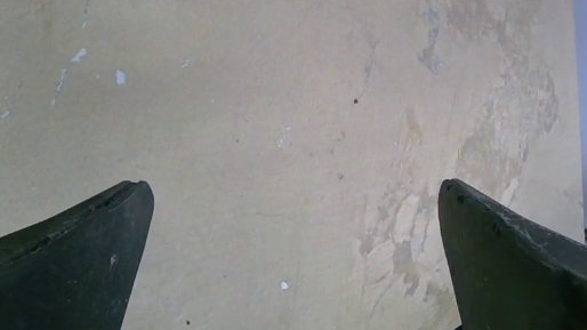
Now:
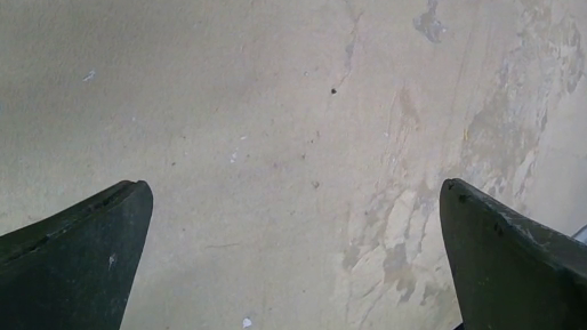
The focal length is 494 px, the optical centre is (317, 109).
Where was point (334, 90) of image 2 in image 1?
[356, 101]
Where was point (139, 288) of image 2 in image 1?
[207, 238]
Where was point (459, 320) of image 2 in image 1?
[457, 322]
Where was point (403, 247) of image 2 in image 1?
[409, 244]
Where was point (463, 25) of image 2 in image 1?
[456, 62]
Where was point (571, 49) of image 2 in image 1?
[546, 94]
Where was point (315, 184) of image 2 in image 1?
[340, 176]
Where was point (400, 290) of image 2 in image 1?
[406, 283]
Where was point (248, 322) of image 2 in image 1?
[285, 285]
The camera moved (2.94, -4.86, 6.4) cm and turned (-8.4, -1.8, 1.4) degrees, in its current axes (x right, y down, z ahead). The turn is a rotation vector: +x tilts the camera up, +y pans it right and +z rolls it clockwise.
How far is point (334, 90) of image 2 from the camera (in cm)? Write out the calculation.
Match in image 1: (356, 101)
Lens distortion: small
Without the rotation = (356, 101) rotated by (8.4, 1.8, -1.4) degrees = (371, 27)
Parallax in y = 27 - 90 = -63 px
Pixels from centre = 27 - 109 = -82 px
Depth = (focal length · move down - pixels from centre · move ahead) / parallax = (494 · (-4.86) - (-82) · 6.4) / (-63) = (-2400.84 - (-524.8)) / (-63) = -1876.04 / (-63) = 29.8 cm
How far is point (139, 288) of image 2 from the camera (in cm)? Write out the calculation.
Match in image 1: (207, 238)
Lens distortion: small
Without the rotation = (207, 238) rotated by (8.4, 1.8, -1.4) degrees = (228, 165)
Parallax in y = 165 - 288 = -123 px
Pixels from centre = 165 - 109 = 56 px
Depth = (focal length · move down - pixels from centre · move ahead) / parallax = (494 · (-4.86) - 56 · 6.4) / (-123) = (-2400.84 - 358.4) / (-123) = -2759.24 / (-123) = 22.4 cm
